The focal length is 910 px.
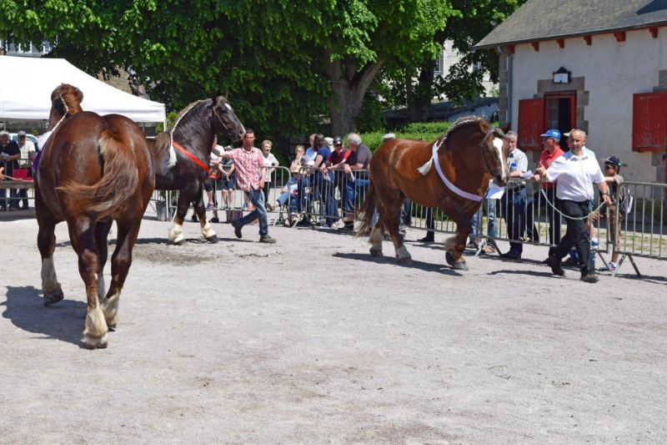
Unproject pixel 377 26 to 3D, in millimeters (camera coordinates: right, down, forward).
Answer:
(1469, -6576, 30516)

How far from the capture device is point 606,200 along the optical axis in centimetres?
1152

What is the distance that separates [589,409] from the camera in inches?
222

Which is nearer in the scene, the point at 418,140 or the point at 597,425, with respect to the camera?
the point at 597,425

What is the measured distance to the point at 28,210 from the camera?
67.4ft

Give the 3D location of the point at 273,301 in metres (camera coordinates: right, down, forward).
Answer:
(-0.62, 0.81, 9.25)

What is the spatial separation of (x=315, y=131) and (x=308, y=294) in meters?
24.7

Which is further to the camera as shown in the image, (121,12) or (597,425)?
(121,12)

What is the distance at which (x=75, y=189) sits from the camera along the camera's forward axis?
7.05m

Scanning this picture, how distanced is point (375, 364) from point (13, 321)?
3.42m

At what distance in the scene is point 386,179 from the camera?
42.4ft

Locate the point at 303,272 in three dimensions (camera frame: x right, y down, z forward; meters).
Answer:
(-0.37, 0.63, 11.36)

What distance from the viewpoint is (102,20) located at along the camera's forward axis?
29438 mm

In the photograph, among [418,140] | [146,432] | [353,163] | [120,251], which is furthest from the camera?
[353,163]

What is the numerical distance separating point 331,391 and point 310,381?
299 mm

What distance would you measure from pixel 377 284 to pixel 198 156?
180 inches

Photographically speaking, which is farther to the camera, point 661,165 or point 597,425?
point 661,165

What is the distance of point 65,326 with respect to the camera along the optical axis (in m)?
7.86

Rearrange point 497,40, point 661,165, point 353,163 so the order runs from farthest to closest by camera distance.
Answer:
point 497,40
point 661,165
point 353,163

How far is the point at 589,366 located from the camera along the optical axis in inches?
266

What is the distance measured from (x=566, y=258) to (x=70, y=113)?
7667 millimetres

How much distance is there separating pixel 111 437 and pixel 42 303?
425 cm

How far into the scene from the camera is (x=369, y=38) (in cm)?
3147
